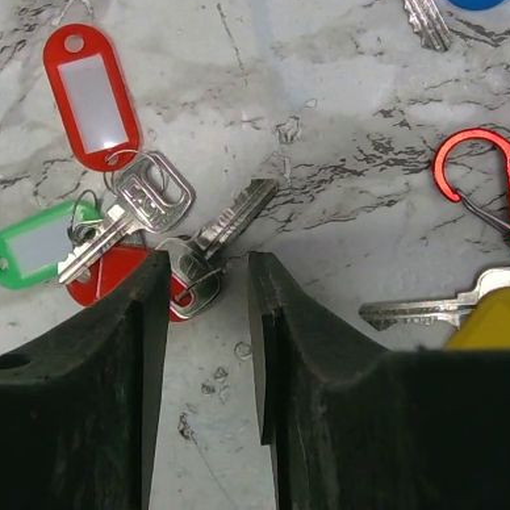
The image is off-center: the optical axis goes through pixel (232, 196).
[request] Starting at the gripper's fingertips, how far do you go along each camera axis (x right, y down, z forward) to get to the yellow-tagged key? Answer in centimetres as x, y, z.
[reply] (8.1, 1.7, -0.4)
